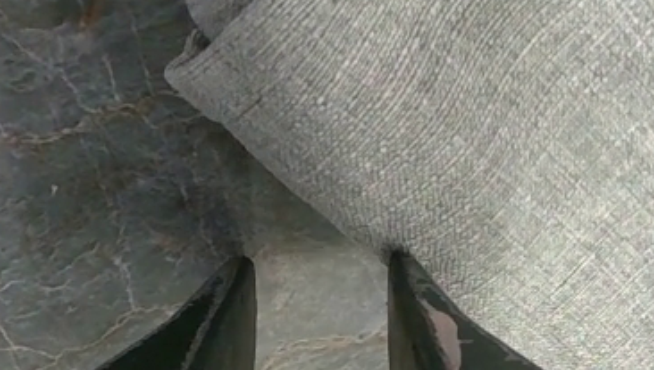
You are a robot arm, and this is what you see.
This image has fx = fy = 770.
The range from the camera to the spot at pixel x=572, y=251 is 144 millimeters.
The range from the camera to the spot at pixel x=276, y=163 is 125 millimeters.
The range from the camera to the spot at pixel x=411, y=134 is 124 millimeters.
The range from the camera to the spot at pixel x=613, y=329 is 156 millimeters.
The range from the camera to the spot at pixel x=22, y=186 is 133 millimeters.
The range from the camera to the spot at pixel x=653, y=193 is 144 millimeters.
